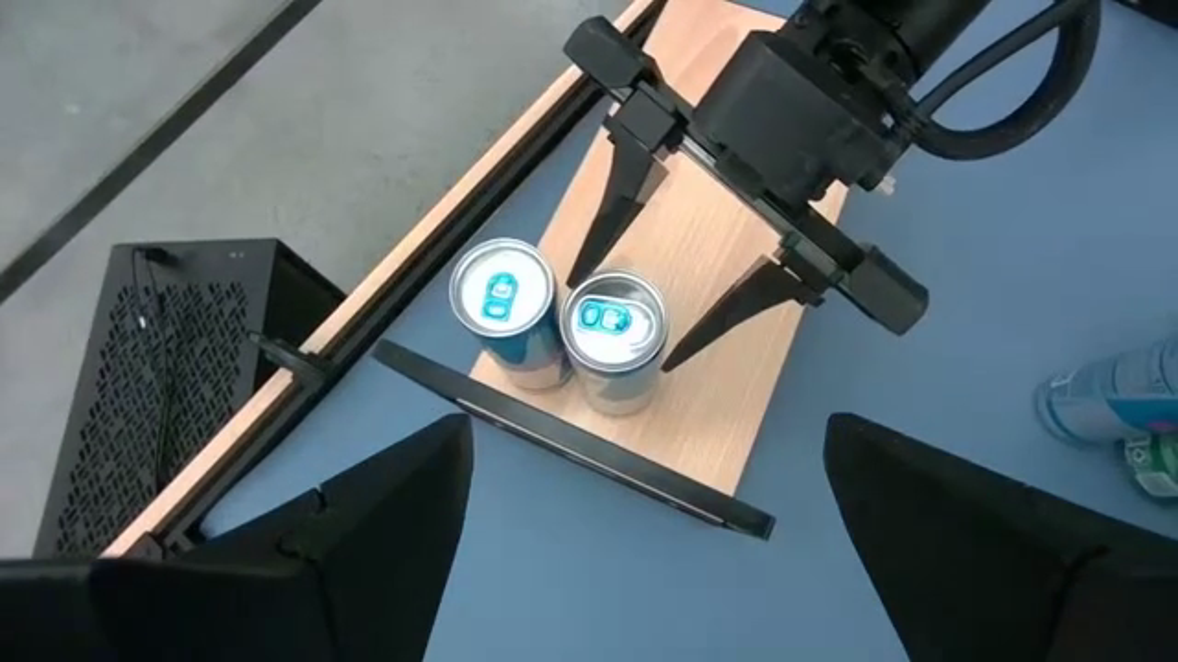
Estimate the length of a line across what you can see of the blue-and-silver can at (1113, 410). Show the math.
Real size ~ 5.2 cm
Edges: (1103, 359), (1119, 438)
Apparent size = sqrt((1119 - 1103)**2 + (438 - 359)**2) = 81 px
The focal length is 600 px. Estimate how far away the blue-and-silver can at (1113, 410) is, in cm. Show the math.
Distance from the camera = focal length * real size / apparent size = 600 * 5.2 / 81 = 38.5 cm
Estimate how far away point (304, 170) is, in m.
1.480
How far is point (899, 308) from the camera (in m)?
0.246
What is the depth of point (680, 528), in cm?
42.7
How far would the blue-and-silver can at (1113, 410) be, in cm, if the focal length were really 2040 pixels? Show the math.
Distance from the camera = focal length * real size / apparent size = 2040 * 5.2 / 81 = 131.0 cm
